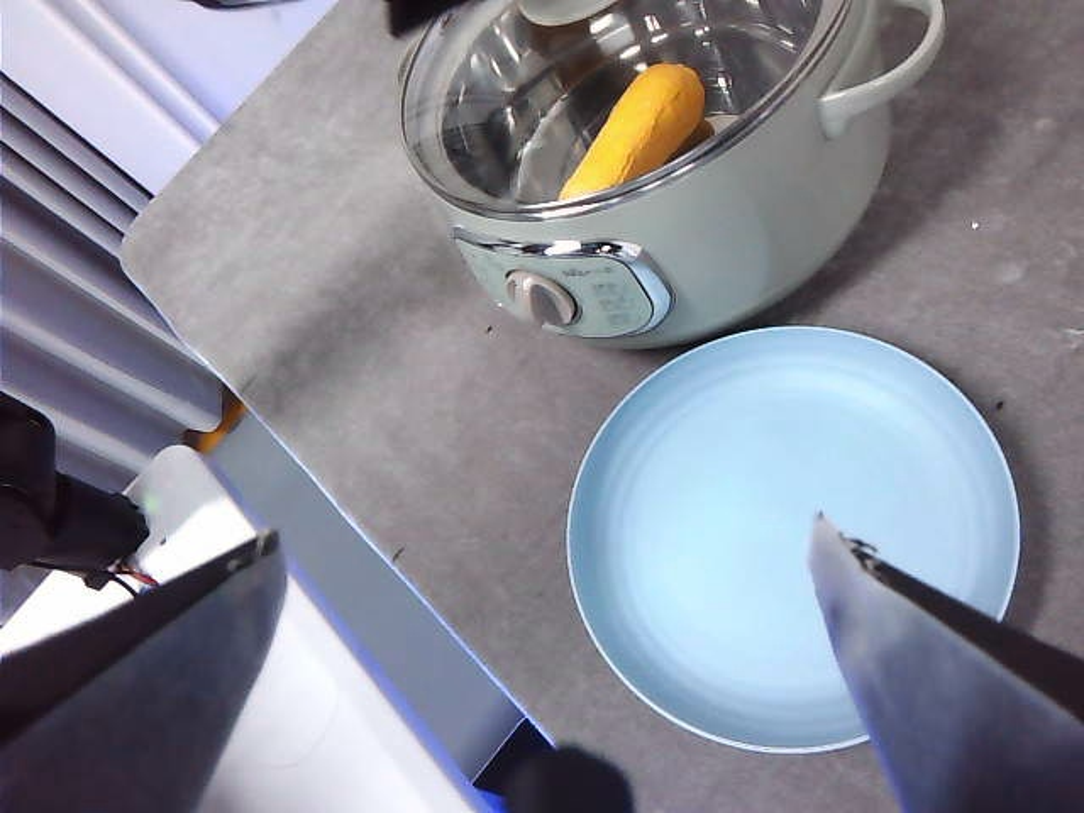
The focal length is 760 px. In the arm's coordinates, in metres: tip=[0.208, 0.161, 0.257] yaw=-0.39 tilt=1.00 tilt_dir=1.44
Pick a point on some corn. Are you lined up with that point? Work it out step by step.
Corn: at (636, 127)
Spot straight below the gripper: (756, 753)
Gap right in the picture: about -0.011 m
Gap up in the picture: about 0.303 m
Picture right, in the arm's axes = (cos(yaw), sin(yaw)) = (cos(-0.39), sin(-0.39)) = (0.925, -0.380)
Picture up, in the arm's axes = (-sin(yaw), cos(yaw)) = (0.380, 0.925)
Move = gap right * picture right + gap up * picture up = -0.011 * (0.925, -0.380) + 0.303 * (0.380, 0.925) = (0.105, 0.284) m
Goal = tip + move = (0.208, 0.161) + (0.105, 0.284) = (0.313, 0.445) m
Distance to move = sqrt(0.105^2 + 0.284^2) = 0.303 m
Lined up (within 0.02 m)? 0.303 >= 0.02, so no
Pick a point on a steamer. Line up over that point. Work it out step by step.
Steamer: at (712, 222)
Spot straight below the gripper: (756, 753)
Gap right in the picture: about 0.023 m, ignoring height (the point only appears left of the landing spot because of the viewpoint)
Gap up in the picture: about 0.204 m
Picture right, in the arm's axes = (cos(yaw), sin(yaw)) = (cos(-0.39), sin(-0.39)) = (0.925, -0.380)
Picture up, in the arm's axes = (-sin(yaw), cos(yaw)) = (0.380, 0.925)
Move = gap right * picture right + gap up * picture up = 0.023 * (0.925, -0.380) + 0.204 * (0.380, 0.925) = (0.099, 0.180) m
Goal = tip + move = (0.208, 0.161) + (0.099, 0.180) = (0.307, 0.341) m
Distance to move = sqrt(0.099^2 + 0.180^2) = 0.205 m
Lined up before moving (within 0.02 m)? 0.205 >= 0.02, so no
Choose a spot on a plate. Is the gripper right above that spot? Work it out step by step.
Plate: at (796, 534)
Spot straight below the gripper: (756, 753)
Gap right in the picture: about 0.031 m
Gap up in the picture: about 0.094 m
Picture right, in the arm's axes = (cos(yaw), sin(yaw)) = (cos(-0.39), sin(-0.39)) = (0.925, -0.380)
Picture up, in the arm's axes = (-sin(yaw), cos(yaw)) = (0.380, 0.925)
Move = gap right * picture right + gap up * picture up = 0.031 * (0.925, -0.380) + 0.094 * (0.380, 0.925) = (0.064, 0.075) m
Goal = tip + move = (0.208, 0.161) + (0.064, 0.075) = (0.272, 0.236) m
Distance to move = sqrt(0.064^2 + 0.075^2) = 0.099 m
Lined up (within 0.02 m)? 0.099 >= 0.02, so no
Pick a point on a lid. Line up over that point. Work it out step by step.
Lid: at (510, 102)
Spot straight below the gripper: (756, 753)
Gap right in the picture: about -0.087 m
Gap up in the picture: about 0.361 m
Picture right, in the arm's axes = (cos(yaw), sin(yaw)) = (cos(-0.39), sin(-0.39)) = (0.925, -0.380)
Picture up, in the arm's axes = (-sin(yaw), cos(yaw)) = (0.380, 0.925)
Move = gap right * picture right + gap up * picture up = -0.087 * (0.925, -0.380) + 0.361 * (0.380, 0.925) = (0.057, 0.367) m
Goal = tip + move = (0.208, 0.161) + (0.057, 0.367) = (0.265, 0.528) m
Distance to move = sqrt(0.057^2 + 0.367^2) = 0.371 m
Lined up before moving (within 0.02 m)? 0.371 >= 0.02, so no
